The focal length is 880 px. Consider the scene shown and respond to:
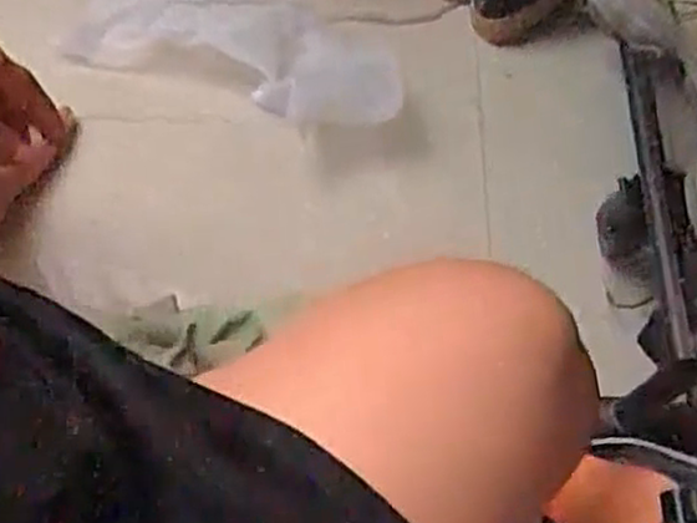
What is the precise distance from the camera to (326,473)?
14.36 inches

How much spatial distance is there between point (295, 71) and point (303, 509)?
0.65 m

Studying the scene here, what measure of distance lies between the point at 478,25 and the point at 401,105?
0.21m

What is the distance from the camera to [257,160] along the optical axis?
3.027ft

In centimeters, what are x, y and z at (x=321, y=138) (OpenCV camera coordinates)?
(-2.8, -12.8, 91.9)

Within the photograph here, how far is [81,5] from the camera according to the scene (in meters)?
1.04

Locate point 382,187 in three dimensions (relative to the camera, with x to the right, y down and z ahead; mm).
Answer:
(37, -80, 951)

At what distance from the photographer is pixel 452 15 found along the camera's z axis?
1.08 meters

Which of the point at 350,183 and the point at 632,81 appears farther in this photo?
the point at 350,183

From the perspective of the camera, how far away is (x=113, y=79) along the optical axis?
3.292ft

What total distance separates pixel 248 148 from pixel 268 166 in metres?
0.03

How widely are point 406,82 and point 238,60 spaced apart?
195mm

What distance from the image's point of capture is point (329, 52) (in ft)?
3.10

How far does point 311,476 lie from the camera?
1.195 ft

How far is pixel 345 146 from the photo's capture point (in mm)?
924

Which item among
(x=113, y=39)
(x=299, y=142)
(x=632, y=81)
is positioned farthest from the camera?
(x=113, y=39)

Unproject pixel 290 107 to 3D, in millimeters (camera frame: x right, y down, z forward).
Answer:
(-63, -166, 948)

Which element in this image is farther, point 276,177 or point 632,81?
point 276,177

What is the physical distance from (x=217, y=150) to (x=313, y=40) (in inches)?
6.22

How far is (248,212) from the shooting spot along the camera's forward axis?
0.95m

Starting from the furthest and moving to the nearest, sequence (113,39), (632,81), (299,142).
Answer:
1. (113,39)
2. (299,142)
3. (632,81)

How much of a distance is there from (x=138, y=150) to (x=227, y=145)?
103mm

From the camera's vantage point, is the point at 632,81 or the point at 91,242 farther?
the point at 91,242
